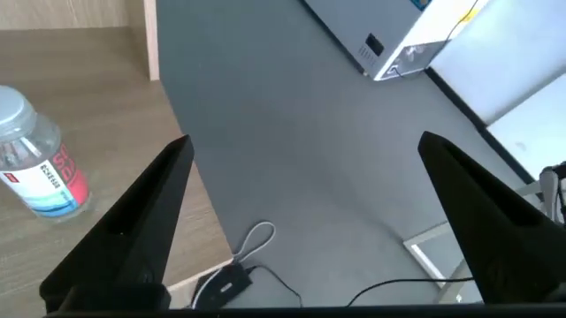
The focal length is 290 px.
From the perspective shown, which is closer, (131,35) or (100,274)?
(100,274)

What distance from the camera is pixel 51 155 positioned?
10.11 inches

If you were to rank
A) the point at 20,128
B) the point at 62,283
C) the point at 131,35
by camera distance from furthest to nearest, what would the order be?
the point at 131,35 > the point at 20,128 > the point at 62,283

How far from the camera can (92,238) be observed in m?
0.07

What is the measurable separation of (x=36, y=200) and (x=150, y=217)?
28.0 centimetres

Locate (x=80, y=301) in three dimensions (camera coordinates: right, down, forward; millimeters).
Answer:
(-42, 30, 59)

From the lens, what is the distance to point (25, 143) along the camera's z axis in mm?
236

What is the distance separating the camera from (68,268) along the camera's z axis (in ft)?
0.22

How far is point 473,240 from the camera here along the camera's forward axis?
3.49 inches

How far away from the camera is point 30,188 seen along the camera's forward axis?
262 mm

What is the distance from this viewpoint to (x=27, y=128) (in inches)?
9.18

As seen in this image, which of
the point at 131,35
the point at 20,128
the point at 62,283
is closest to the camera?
the point at 62,283

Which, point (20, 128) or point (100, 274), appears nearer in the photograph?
point (100, 274)

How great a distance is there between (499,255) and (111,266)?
101mm

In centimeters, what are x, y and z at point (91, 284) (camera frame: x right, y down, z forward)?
(-4.2, 2.9, 6.3)

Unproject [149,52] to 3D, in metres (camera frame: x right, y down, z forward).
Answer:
(-0.207, -0.163, 0.450)

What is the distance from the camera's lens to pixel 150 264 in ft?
0.27

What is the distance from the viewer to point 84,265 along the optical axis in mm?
68

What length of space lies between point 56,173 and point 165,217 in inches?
9.65

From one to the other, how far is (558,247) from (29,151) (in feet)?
1.08

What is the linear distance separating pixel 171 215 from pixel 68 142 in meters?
0.36
